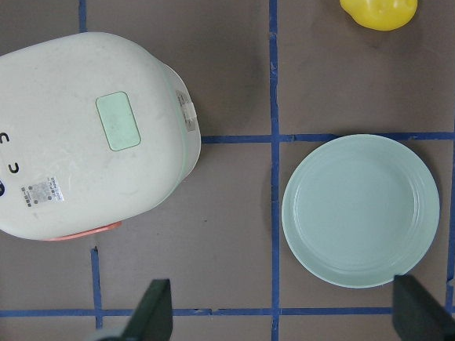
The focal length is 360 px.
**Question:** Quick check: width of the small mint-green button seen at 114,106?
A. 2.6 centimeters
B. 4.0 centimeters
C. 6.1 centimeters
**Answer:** A

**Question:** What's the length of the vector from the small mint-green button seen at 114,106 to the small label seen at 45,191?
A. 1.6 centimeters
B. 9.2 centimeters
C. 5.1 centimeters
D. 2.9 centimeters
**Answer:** B

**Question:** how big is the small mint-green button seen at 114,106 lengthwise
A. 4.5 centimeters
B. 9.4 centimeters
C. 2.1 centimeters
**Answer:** A

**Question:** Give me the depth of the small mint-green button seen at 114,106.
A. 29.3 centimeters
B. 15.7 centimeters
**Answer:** A

